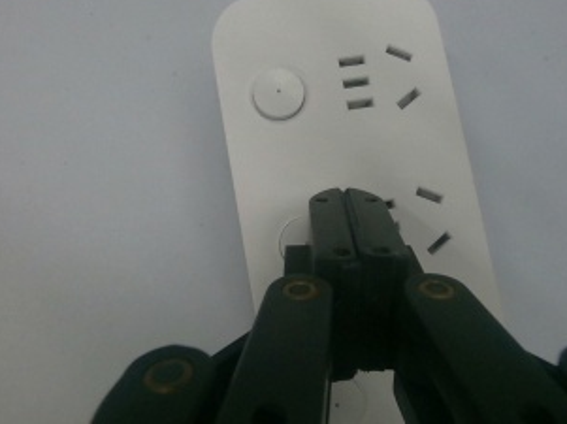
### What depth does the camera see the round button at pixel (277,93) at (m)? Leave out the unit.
0.112

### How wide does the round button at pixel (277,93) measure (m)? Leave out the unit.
0.014

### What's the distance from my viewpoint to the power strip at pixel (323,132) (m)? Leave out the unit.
0.112

